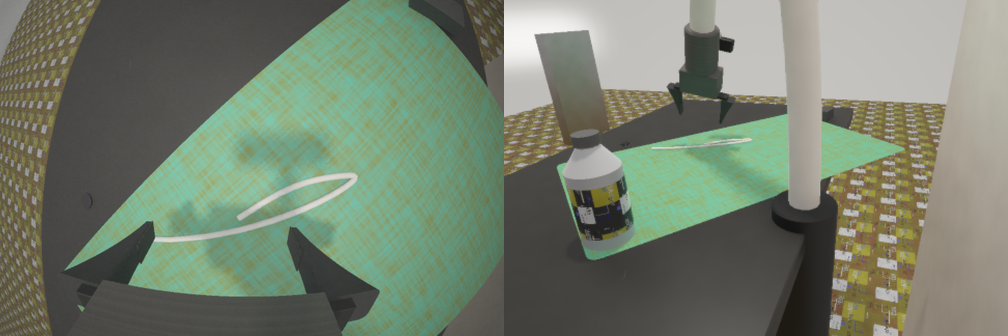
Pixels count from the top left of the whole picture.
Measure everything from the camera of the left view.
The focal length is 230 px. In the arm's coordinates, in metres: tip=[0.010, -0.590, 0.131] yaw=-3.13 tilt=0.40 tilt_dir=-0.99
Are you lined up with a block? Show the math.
Block: at (429, 10)
Going straight down, the gripper lands at: (238, 218)
Gap right in the picture ≈ 0.218 m
Gap up in the picture ≈ 0.220 m
Picture right, in the arm's axes = (cos(yaw), sin(yaw)) = (cos(-3.13), sin(-3.13)) = (-1.000, -0.012)
Picture up, in the arm's axes = (-sin(yaw), cos(yaw)) = (0.012, -1.000)
Move = gap right · picture right + gap up · picture up = 0.218 · (-1.000, -0.012) + 0.220 · (0.012, -1.000) = (-0.215, -0.223) m
New position = tip + move = (0.010, -0.590) + (-0.215, -0.223) = (-0.205, -0.813) m
Length of the move = √((-0.215)² + (-0.223)²) = 0.310 m
Lined up (within 0.02 m)? 0.310 ≥ 0.02, so no
